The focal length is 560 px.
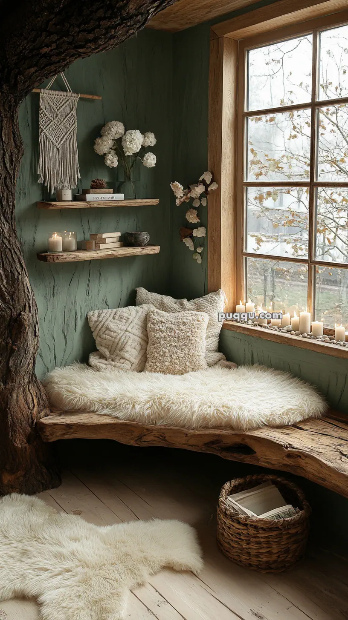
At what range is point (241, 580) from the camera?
229cm

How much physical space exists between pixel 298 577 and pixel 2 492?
1491 mm

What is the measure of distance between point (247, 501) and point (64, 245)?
5.45ft

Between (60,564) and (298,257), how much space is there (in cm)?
188

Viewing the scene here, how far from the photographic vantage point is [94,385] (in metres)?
2.92

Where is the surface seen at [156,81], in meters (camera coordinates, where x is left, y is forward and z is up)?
(0.11, 3.45, 1.42)

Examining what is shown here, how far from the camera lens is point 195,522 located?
2676mm

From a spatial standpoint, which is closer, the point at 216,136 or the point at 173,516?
the point at 173,516

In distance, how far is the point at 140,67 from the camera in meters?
3.36

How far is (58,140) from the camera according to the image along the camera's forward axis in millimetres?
3023

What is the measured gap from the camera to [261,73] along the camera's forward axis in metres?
3.09

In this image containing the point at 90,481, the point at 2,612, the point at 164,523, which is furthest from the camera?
the point at 90,481

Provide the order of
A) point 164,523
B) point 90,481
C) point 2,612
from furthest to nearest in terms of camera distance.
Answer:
point 90,481 → point 164,523 → point 2,612

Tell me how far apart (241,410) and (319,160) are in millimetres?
1332

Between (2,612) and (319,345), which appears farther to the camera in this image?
(319,345)

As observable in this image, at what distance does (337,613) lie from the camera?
2.10 metres

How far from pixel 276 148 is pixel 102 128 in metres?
1.01

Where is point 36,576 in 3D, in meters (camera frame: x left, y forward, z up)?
(0.55, 2.22, -1.07)

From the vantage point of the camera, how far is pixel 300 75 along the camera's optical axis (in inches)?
113

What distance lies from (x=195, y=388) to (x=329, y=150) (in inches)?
54.1

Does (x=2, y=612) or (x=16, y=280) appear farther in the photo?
(x=16, y=280)

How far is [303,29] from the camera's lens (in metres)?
2.80

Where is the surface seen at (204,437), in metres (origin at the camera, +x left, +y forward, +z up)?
(-0.14, 2.59, -0.60)
